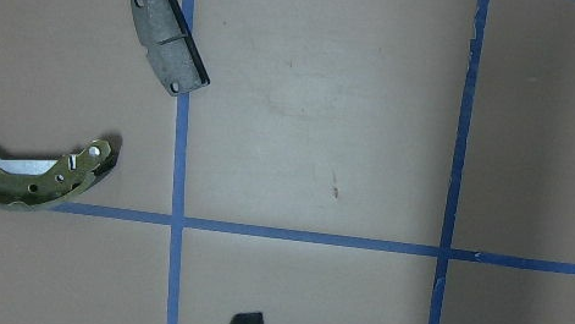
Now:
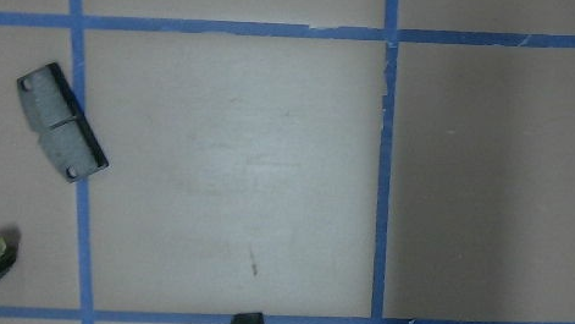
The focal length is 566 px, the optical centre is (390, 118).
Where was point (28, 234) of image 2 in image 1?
[129, 140]
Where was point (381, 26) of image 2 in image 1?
out of view
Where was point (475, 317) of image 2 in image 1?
[535, 256]
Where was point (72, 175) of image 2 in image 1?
[175, 90]
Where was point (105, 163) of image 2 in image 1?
[207, 81]
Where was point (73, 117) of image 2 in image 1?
[182, 35]
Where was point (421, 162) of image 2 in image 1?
[500, 105]
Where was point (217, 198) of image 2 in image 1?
[307, 123]
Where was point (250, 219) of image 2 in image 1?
[335, 146]
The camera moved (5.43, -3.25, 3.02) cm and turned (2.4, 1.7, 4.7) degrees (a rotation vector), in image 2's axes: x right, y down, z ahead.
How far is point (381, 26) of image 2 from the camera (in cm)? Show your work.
Same point in image 1: out of view, so can't triangulate
Estimated depth ≈ 43.4 cm
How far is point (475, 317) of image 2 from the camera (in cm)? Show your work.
Same point in image 1: (535, 256)
Lens distortion: small
Corrected for the turn = (535, 256) rotated by (-2.4, -1.7, -4.7) degrees = (530, 268)
Parallax in x = 530 - 475 = 55 px
Pixels from centre = 530 - 390 = 140 px
Depth = (focal length × move right - pixels from centre × move ahead) / parallax = (566 × 5.43 - 140 × 3.02) / 55 = (3073.38 - 422.8) / 55 = 2650.58 / 55 = 48.2 cm
